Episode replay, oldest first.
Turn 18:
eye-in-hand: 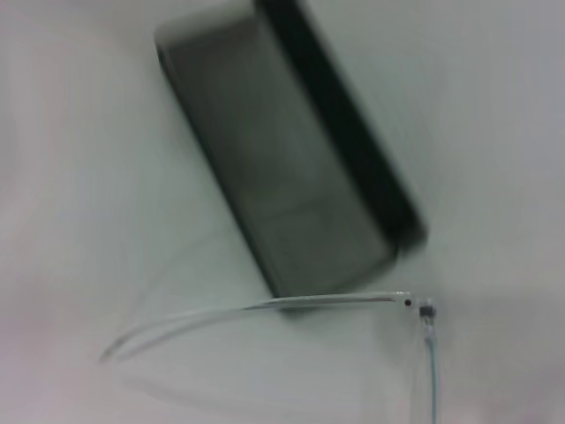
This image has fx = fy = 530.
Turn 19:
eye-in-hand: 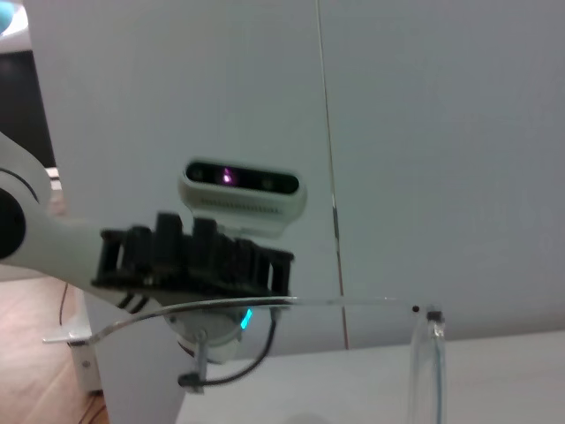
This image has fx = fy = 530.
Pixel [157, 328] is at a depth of 32.7 inches.
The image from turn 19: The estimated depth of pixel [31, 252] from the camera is 15.3 inches.
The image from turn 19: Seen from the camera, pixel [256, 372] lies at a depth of 29.3 inches.
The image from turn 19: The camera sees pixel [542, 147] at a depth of 30.3 inches.
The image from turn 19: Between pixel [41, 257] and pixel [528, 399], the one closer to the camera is pixel [41, 257].
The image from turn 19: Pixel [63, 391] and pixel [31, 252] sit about 70.6 inches from each other.
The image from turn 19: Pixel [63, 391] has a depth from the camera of 76.8 inches.
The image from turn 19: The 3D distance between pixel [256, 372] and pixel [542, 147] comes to 20.3 inches.
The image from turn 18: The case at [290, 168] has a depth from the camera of 11.4 inches.
